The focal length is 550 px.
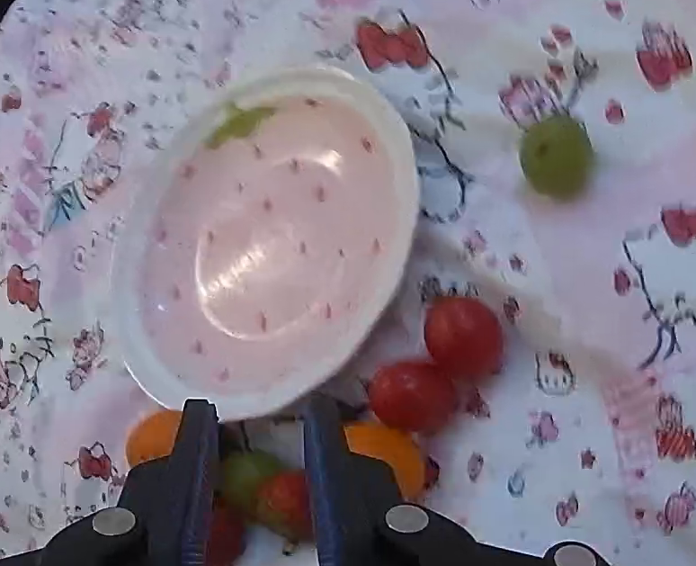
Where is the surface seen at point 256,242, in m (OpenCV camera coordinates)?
(-0.051, -0.023, 0.306)

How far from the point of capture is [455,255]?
229mm

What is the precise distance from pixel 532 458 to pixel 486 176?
0.404 feet

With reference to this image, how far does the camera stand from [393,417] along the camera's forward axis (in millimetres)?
209

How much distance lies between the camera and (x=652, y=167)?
196 millimetres

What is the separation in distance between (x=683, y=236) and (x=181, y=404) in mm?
236

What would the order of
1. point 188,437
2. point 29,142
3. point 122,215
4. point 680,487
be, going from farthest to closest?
point 29,142 → point 122,215 → point 680,487 → point 188,437

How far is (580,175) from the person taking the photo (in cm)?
20.6

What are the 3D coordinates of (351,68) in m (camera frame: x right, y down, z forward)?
(0.004, -0.118, 0.292)

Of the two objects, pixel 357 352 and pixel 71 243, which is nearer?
pixel 357 352

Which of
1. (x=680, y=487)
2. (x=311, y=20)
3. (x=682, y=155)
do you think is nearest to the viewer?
(x=680, y=487)

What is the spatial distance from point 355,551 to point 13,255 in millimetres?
421

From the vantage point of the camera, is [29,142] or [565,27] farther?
[29,142]

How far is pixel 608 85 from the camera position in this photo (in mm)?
214

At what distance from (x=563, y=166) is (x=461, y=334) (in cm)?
7.7

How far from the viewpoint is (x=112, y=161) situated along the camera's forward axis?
368 millimetres

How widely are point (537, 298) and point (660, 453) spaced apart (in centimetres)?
7.4

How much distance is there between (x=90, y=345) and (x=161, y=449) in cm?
16.0

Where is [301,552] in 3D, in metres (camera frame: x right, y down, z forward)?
(-0.016, 0.111, 0.210)

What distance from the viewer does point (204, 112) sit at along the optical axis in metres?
0.327

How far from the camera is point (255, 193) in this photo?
319mm

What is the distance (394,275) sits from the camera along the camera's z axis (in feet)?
0.750

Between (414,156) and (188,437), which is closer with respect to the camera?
(188,437)
